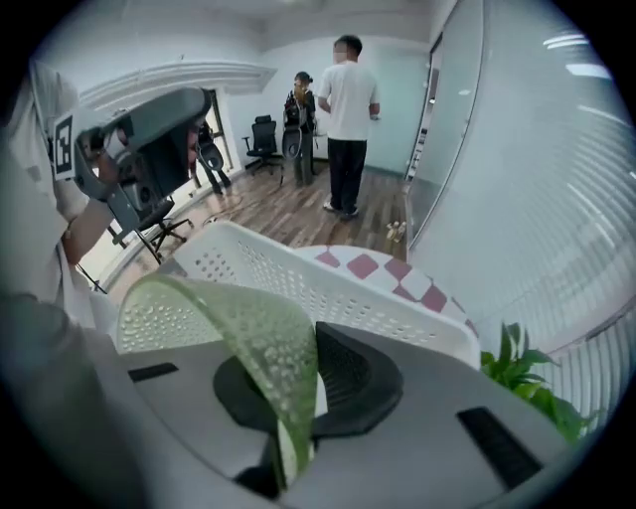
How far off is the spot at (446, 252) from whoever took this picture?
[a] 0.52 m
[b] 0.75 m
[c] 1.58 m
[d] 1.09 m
b

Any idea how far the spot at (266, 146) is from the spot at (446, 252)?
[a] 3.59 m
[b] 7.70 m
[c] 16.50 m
a

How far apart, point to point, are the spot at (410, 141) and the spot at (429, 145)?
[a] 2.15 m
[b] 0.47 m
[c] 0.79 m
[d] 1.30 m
d

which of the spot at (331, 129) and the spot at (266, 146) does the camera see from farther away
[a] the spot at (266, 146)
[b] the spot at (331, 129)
a

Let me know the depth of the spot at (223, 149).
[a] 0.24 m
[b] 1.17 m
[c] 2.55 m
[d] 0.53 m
c

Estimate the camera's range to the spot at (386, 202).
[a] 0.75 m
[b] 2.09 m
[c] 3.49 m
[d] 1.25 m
b

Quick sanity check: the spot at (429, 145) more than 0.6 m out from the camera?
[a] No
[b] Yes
b

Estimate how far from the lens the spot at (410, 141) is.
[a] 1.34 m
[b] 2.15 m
b

